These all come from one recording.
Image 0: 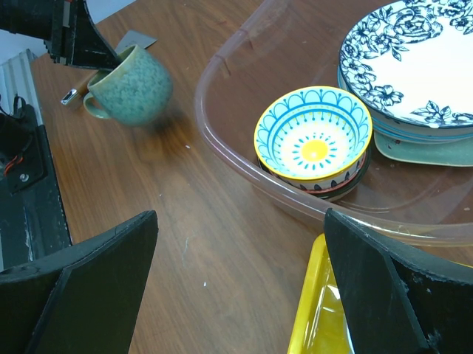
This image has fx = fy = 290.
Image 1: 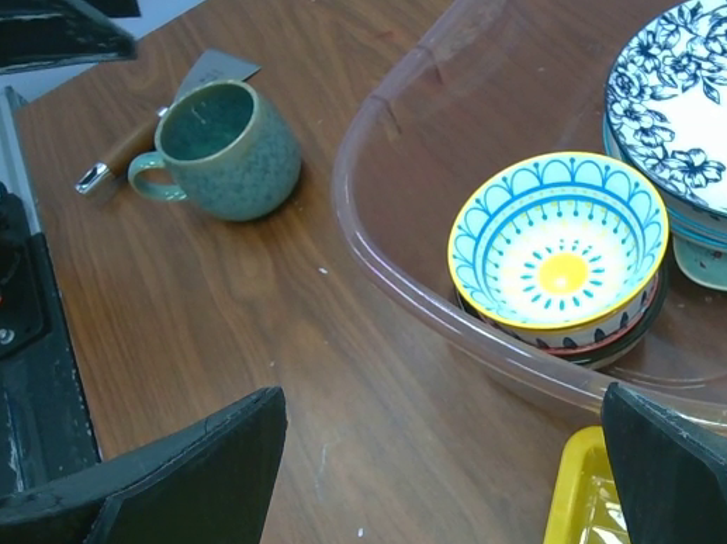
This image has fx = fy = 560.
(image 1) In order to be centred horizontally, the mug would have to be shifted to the right.
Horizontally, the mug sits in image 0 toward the left.
